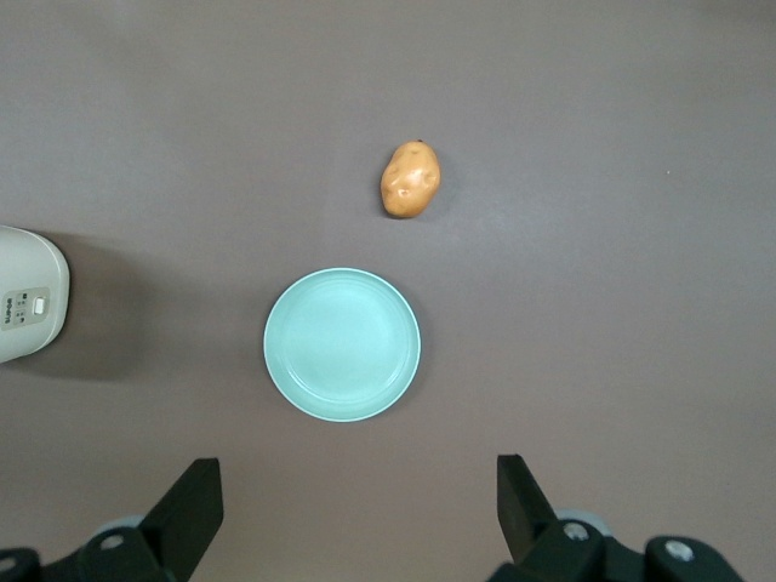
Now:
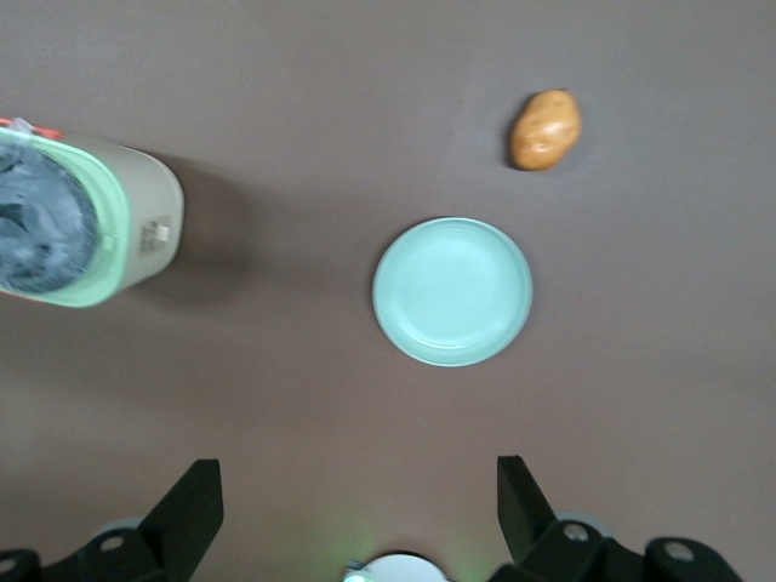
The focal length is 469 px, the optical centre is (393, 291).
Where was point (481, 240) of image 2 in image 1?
[366, 289]
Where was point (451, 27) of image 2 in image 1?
[316, 96]
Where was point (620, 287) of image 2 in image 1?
[512, 324]
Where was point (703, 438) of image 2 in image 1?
[627, 475]
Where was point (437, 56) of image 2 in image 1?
[305, 122]
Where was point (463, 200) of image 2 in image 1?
[346, 252]
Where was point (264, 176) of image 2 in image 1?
[150, 244]
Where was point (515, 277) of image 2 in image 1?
[404, 322]
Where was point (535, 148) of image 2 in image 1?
[399, 194]
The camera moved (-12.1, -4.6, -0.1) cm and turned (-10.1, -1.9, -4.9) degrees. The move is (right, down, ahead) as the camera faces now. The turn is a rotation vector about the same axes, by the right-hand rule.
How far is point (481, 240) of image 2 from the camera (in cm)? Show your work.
In image 1: (366, 289)
Lens distortion: small
With the camera's turn undone = (366, 289) rotated by (10.1, 1.9, 4.9) degrees = (385, 204)
Disparity in x = 385 - 481 = -96 px
Pixels from centre = 385 - 393 = -8 px
Depth = (focal length · move right - pixels from centre · move ahead) / disparity = (469 · (-12.1) - (-8) · (-0.1)) / (-96) = (-5674.9 - 0.8) / (-96) = -5675.7 / (-96) = 59.1 cm
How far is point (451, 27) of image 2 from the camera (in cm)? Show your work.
In image 1: (316, 96)
Lens distortion: small
With the camera's turn undone = (316, 96) rotated by (10.1, 1.9, 4.9) degrees = (347, -15)
Disparity in x = 347 - 451 = -104 px
Pixels from centre = 347 - 393 = -46 px
Depth = (focal length · move right - pixels from centre · move ahead) / disparity = (469 · (-12.1) - (-46) · (-0.1)) / (-104) = (-5674.9 - 4.6) / (-104) = -5679.5 / (-104) = 54.6 cm
